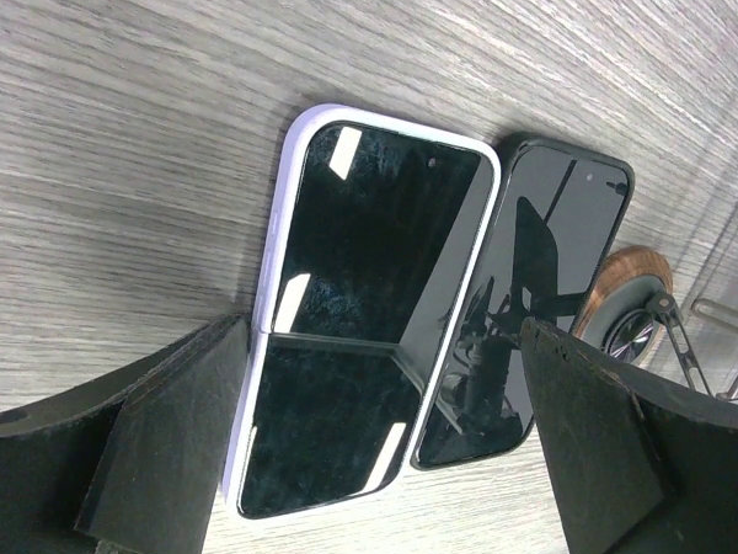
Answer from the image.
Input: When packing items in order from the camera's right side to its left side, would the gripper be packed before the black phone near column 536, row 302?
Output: no
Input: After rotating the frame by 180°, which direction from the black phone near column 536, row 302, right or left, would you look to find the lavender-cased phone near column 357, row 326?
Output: right
